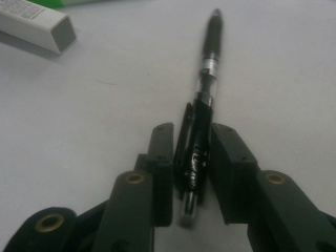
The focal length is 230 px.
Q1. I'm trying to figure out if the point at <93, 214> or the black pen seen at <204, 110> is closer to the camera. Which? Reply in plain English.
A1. Comparing the point at <93, 214> and the black pen seen at <204, 110>, the smaller distance from the camera belongs to the point at <93, 214>.

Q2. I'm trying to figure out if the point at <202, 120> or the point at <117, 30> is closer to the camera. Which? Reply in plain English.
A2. Comparing the point at <202, 120> and the point at <117, 30>, the smaller distance from the camera belongs to the point at <202, 120>.

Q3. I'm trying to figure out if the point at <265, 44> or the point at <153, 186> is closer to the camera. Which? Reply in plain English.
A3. Comparing the point at <265, 44> and the point at <153, 186>, the smaller distance from the camera belongs to the point at <153, 186>.

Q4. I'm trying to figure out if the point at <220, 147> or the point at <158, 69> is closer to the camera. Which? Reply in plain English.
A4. Comparing the point at <220, 147> and the point at <158, 69>, the smaller distance from the camera belongs to the point at <220, 147>.

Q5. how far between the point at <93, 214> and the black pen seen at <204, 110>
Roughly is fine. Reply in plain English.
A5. The estimated distance from the black pen seen at <204, 110> to the point at <93, 214> is 6 cm.

